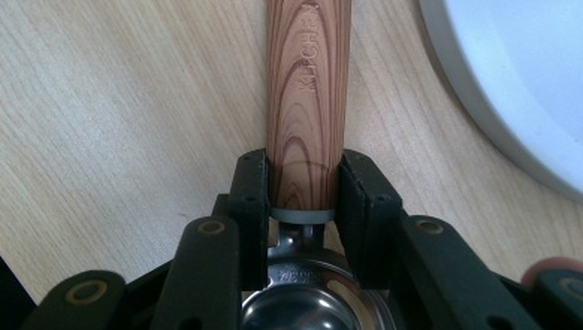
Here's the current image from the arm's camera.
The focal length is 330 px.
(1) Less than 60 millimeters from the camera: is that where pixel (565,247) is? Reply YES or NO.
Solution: NO
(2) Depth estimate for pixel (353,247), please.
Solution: 8.1 centimeters, roughly.
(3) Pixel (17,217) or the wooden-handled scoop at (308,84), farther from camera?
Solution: My answer is pixel (17,217).
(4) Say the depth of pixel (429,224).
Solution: About 7.3 centimeters.
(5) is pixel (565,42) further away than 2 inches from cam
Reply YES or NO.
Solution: YES
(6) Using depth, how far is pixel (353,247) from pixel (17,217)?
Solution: Looks like 11.3 centimeters.
